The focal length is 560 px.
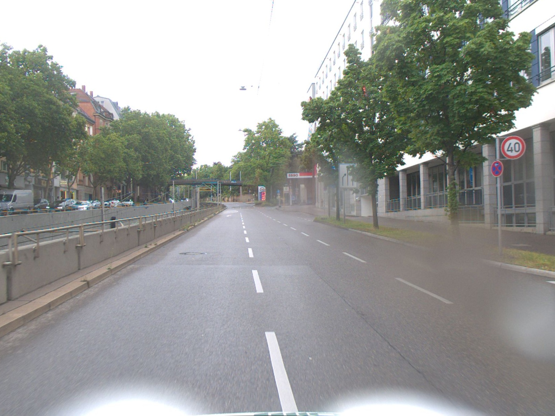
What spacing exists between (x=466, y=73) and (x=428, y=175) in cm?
2528

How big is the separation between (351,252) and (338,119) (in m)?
13.5

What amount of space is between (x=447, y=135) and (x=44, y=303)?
14285 mm

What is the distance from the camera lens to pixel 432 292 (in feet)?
32.7

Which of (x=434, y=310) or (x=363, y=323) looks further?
(x=434, y=310)

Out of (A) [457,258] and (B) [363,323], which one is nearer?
(B) [363,323]

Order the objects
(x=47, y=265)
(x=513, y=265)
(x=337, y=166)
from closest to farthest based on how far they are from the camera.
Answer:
(x=47, y=265) < (x=513, y=265) < (x=337, y=166)

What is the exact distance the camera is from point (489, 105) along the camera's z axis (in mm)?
16891

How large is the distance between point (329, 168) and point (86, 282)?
33.6m

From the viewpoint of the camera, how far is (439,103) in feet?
59.3

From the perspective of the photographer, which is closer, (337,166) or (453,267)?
(453,267)

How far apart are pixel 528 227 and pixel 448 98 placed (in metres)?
10.0

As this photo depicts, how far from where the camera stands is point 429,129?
19.8 meters

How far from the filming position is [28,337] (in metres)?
6.39

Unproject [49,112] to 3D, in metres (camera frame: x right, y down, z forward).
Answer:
(-24.87, -9.96, 60.72)

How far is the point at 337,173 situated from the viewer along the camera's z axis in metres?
41.0

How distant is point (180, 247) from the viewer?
19.4 meters

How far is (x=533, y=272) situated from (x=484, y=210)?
1759cm

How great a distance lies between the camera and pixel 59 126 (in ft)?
205

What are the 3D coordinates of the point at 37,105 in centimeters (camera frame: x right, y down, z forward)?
(-2565, -1046, 5945)

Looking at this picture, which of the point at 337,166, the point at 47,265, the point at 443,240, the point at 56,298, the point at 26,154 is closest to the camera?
the point at 56,298

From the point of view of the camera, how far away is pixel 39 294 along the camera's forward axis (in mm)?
8501

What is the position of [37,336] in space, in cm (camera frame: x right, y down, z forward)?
(-272, 139, 633)
